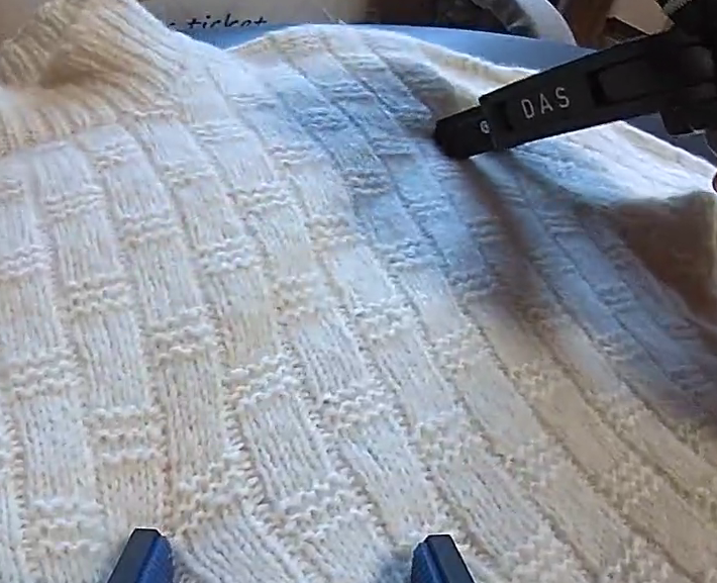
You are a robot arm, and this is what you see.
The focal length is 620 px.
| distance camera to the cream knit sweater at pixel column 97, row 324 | 139 millimeters |
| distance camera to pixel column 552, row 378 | 162 millimeters |
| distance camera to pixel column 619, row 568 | 125 millimeters |
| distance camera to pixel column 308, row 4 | 716 millimeters |
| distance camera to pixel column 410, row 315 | 166 millimeters |
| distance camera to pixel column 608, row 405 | 159 millimeters |
